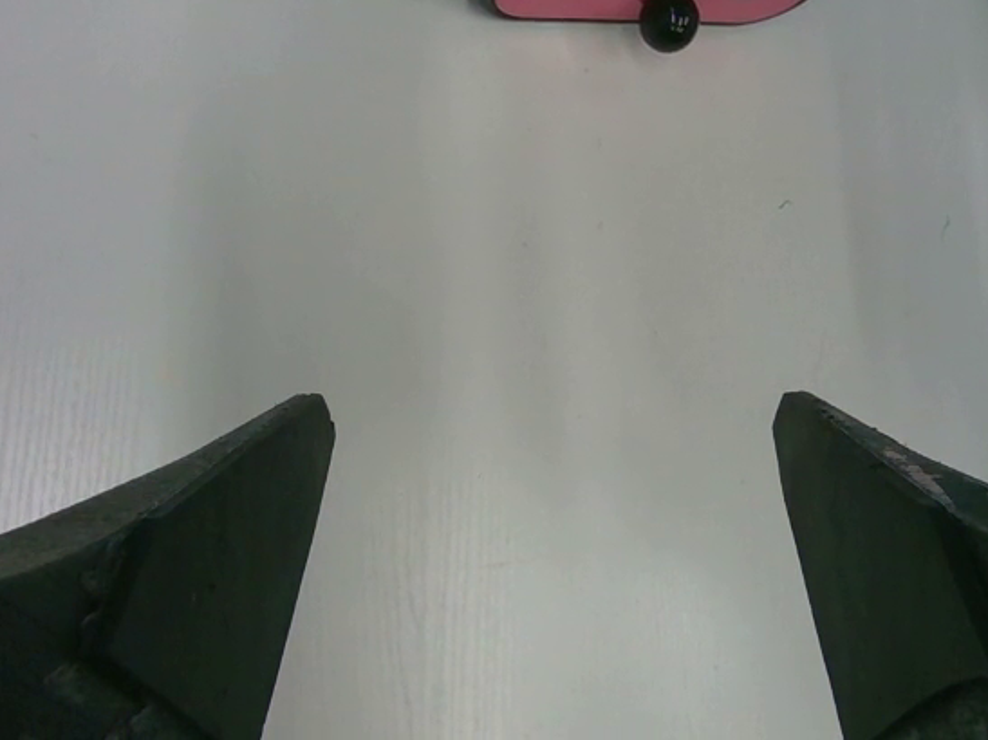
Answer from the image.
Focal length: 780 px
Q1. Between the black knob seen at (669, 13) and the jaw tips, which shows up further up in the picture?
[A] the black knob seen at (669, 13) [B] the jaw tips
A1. A

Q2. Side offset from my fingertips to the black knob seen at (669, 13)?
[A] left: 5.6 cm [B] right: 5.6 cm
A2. B

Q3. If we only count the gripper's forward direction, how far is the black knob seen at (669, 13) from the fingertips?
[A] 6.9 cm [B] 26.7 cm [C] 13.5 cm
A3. B

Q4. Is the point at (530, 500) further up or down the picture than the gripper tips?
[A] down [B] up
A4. A

